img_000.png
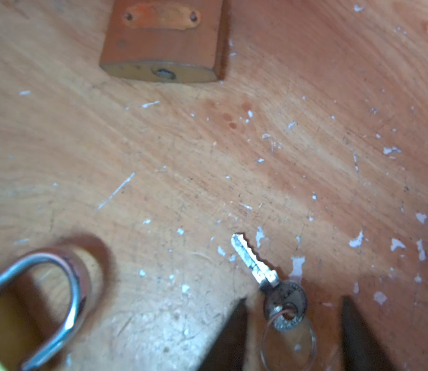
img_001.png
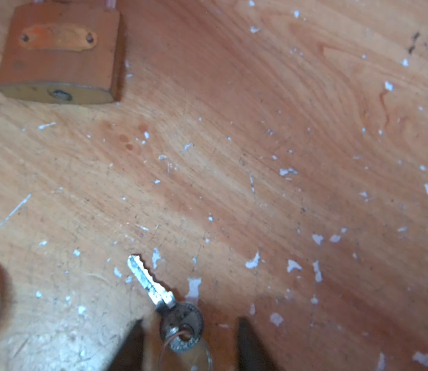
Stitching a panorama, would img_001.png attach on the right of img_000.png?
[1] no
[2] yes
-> 2
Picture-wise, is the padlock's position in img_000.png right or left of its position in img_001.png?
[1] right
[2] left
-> 1
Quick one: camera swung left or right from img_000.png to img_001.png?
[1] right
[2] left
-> 1
